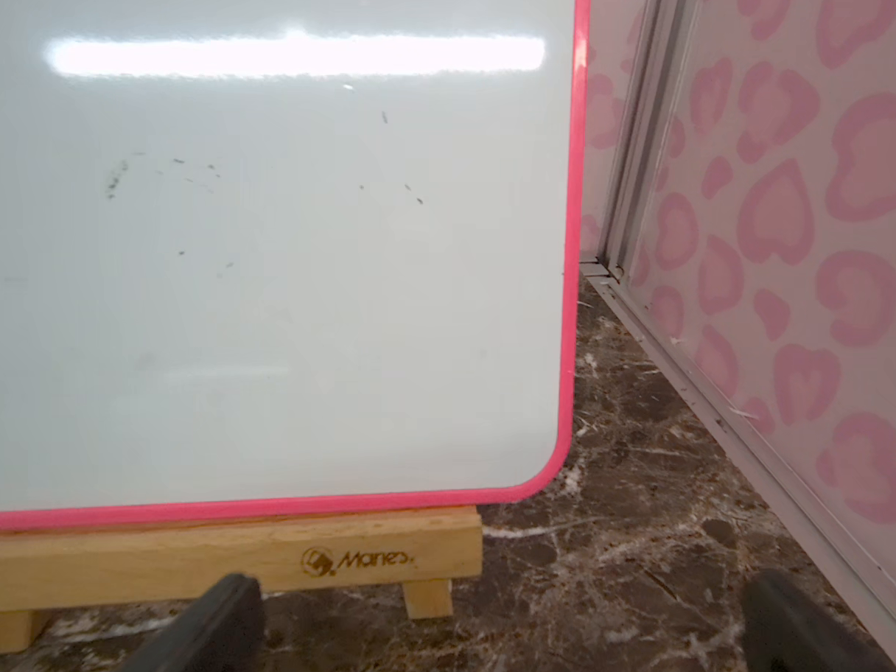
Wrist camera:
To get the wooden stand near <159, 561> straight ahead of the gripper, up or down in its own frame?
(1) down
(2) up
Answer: 1
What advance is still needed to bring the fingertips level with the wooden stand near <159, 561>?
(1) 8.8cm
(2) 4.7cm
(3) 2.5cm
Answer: 2
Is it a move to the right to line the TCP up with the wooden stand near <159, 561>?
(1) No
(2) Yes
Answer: 1
